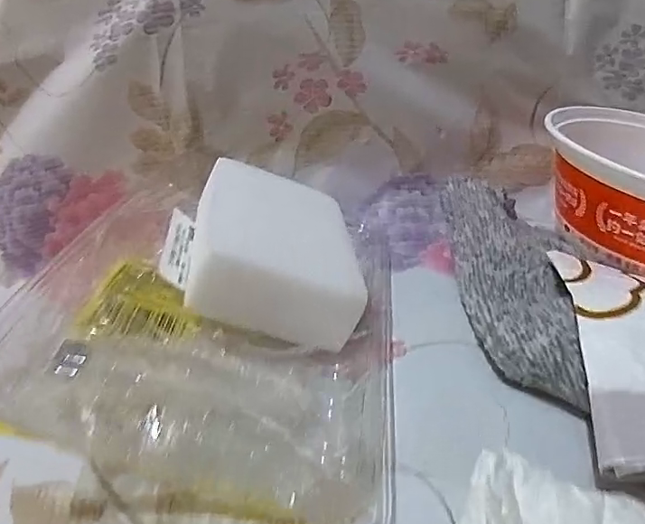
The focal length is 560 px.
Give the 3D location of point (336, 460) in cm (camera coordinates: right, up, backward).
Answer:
(0.4, -6.6, -17.8)

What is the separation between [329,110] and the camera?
328mm

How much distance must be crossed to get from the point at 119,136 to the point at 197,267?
0.532 ft

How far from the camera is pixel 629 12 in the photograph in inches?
11.52

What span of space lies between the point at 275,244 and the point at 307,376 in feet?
0.179

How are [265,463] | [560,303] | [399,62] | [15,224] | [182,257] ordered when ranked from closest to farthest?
[265,463], [560,303], [182,257], [399,62], [15,224]

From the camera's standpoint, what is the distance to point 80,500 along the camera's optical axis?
0.593 ft

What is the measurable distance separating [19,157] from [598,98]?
37.4 centimetres

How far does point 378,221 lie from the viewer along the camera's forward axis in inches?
13.61

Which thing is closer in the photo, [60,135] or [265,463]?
[265,463]

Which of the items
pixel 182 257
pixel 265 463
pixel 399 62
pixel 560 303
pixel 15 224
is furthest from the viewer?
pixel 15 224

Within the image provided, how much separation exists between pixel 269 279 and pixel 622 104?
0.879 ft

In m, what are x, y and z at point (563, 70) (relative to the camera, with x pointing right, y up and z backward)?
(0.143, 0.129, -0.316)

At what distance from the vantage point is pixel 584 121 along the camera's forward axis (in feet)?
1.075

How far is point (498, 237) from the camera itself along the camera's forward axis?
0.871ft

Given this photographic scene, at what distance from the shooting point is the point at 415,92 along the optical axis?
0.325 m

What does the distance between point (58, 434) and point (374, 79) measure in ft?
0.834

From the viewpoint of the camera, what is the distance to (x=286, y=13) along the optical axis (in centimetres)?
29.9

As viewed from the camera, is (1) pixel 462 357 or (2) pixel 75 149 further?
(2) pixel 75 149

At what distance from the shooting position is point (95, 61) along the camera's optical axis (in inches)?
11.97

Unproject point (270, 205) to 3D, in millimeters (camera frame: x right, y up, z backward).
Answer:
(-24, 26, -254)

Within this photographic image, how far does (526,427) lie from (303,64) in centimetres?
23.4

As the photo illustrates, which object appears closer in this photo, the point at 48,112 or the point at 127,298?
the point at 127,298
